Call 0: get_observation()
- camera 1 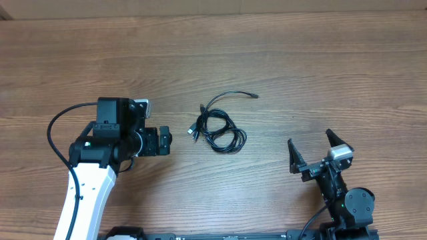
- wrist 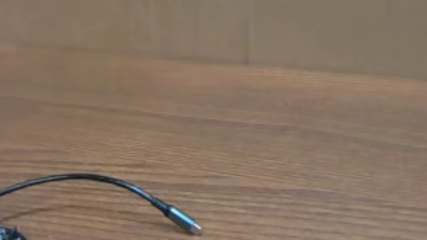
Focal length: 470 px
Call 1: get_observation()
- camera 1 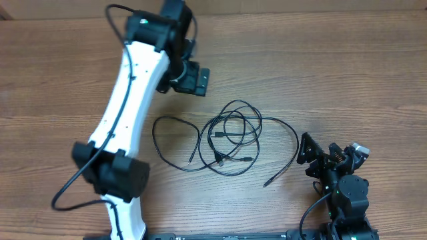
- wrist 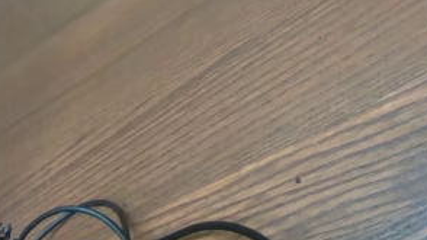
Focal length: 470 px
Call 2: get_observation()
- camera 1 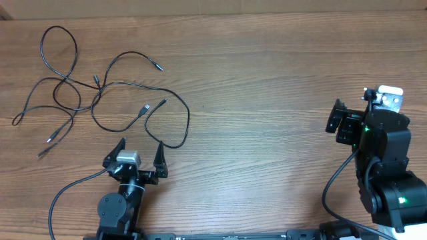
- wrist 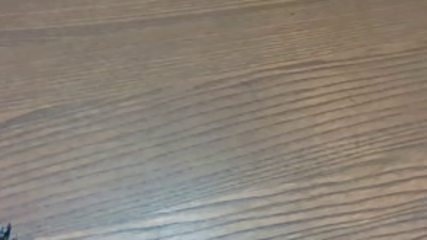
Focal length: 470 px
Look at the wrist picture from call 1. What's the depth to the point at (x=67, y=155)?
43.1 centimetres

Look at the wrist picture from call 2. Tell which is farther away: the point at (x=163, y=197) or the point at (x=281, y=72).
the point at (x=281, y=72)

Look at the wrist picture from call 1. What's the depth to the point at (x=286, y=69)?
33.2 centimetres

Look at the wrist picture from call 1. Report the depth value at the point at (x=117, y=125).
41.5 centimetres

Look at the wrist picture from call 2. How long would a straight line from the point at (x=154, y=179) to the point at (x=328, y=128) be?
16.7 centimetres

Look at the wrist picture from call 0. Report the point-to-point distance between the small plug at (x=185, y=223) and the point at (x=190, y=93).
23.7 centimetres

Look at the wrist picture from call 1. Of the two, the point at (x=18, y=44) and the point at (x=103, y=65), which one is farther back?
the point at (x=18, y=44)

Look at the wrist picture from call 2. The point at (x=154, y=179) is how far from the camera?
41.0 centimetres

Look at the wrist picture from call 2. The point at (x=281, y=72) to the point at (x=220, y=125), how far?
8.8 centimetres

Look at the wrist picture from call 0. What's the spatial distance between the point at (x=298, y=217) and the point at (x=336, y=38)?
30.2 centimetres

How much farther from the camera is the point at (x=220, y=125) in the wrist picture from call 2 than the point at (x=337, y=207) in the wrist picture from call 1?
19.1 centimetres

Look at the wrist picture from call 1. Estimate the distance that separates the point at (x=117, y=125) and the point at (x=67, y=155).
5.6 centimetres

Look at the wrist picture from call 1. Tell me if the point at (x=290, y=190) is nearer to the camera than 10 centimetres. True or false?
false

